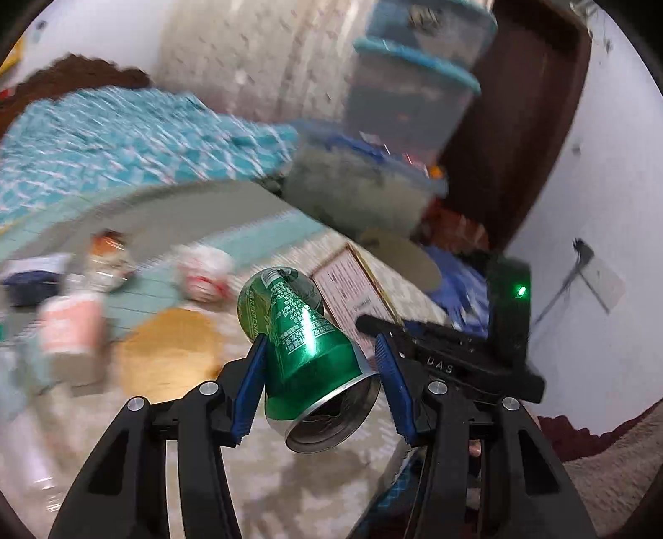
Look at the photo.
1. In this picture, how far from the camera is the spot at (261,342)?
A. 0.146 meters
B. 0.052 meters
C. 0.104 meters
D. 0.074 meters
C
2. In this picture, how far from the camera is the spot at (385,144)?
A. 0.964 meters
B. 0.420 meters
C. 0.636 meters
C
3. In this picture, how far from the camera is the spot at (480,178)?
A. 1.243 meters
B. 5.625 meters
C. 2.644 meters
A
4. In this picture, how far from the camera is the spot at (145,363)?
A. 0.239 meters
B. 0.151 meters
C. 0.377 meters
B
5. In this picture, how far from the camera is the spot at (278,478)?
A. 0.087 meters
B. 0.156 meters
B
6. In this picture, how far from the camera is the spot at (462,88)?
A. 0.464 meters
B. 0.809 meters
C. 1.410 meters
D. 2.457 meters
A
